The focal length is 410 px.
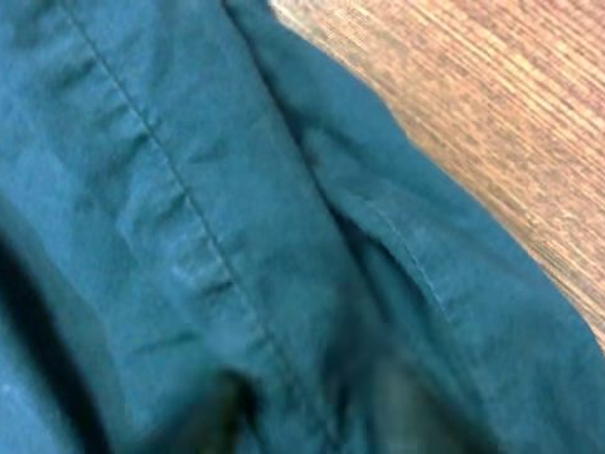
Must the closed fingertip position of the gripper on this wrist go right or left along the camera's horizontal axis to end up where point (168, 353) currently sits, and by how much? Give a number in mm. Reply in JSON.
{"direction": "left", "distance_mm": 38}

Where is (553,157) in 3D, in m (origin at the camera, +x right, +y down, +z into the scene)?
(0.074, -0.021, 0.116)

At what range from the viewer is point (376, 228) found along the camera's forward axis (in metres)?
0.101

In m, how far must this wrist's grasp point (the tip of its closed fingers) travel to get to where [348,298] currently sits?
0.019

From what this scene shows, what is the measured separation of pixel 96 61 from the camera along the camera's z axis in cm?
10.8

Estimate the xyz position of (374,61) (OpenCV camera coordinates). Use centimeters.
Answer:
(2.2, -5.0, 12.1)

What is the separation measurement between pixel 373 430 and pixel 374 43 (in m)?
0.107

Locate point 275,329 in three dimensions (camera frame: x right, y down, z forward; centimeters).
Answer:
(-0.6, 2.4, 9.6)

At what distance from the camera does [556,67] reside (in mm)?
118

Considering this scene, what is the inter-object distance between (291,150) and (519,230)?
69 mm

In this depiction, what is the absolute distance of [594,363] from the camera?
0.099 metres

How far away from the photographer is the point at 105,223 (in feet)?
0.350

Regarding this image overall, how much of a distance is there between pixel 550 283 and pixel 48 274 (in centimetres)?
13.0

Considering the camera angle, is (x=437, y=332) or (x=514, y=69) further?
(x=514, y=69)

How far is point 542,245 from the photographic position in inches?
4.48

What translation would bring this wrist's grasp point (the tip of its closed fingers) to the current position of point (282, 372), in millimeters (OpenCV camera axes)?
(-9, -1, 1)

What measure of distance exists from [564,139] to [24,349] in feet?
0.513

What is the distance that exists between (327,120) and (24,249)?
87 millimetres

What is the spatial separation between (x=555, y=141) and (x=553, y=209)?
0.020 meters

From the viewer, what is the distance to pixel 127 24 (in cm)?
10.8

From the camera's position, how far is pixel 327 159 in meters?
0.109

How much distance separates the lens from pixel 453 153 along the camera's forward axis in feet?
0.386
